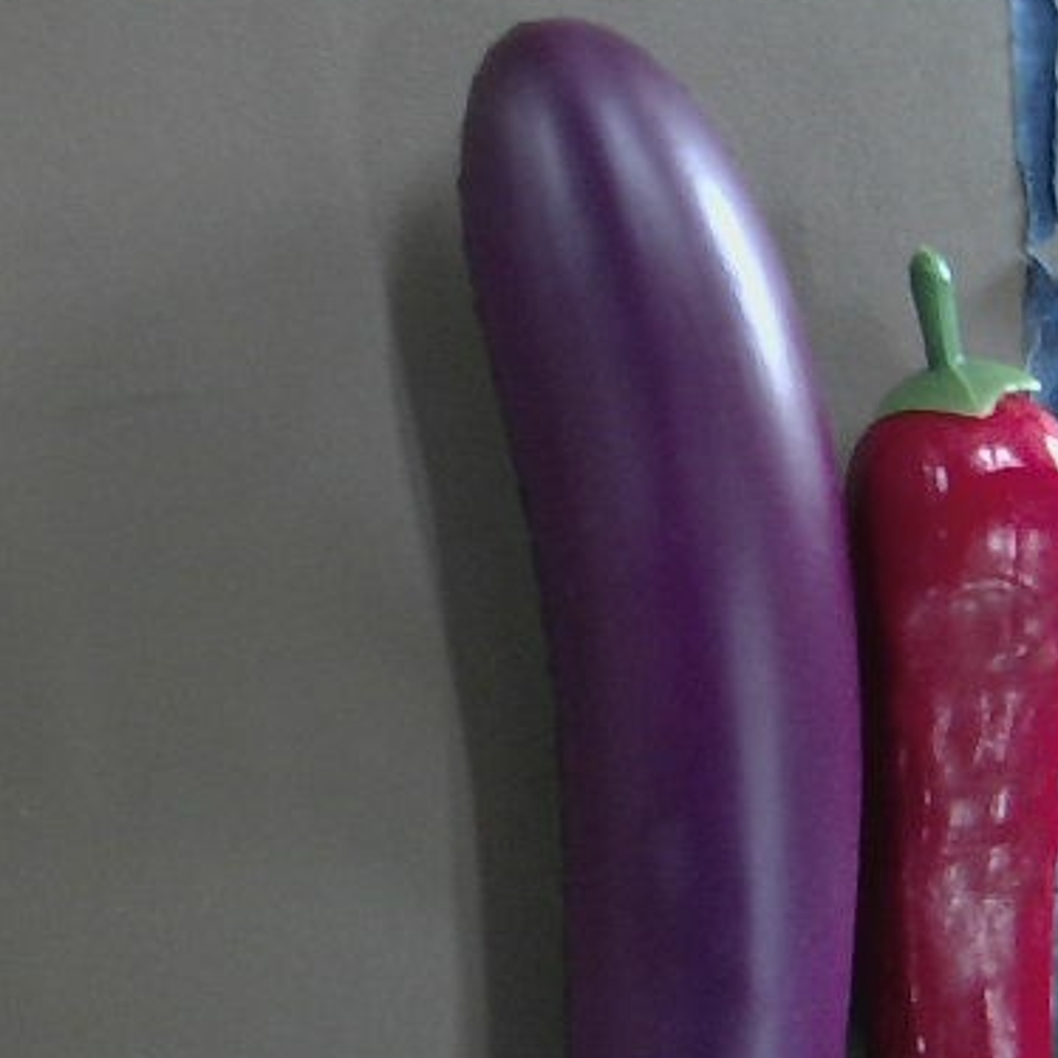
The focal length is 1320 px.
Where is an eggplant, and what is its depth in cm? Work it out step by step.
Location: (643, 326)
Edge pixels: (546, 637), (850, 604)
Span in pixels = sqrt((850 - 546)**2 + (637 - 604)**2) = 306 px
Actual span ~ 4.0 cm
Depth = focal length * actual span / span in pixels = 1320 * 4.0 / 306 = 17.3 cm
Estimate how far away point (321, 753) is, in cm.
19.7
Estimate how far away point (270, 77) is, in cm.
18.4
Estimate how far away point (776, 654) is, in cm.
16.7
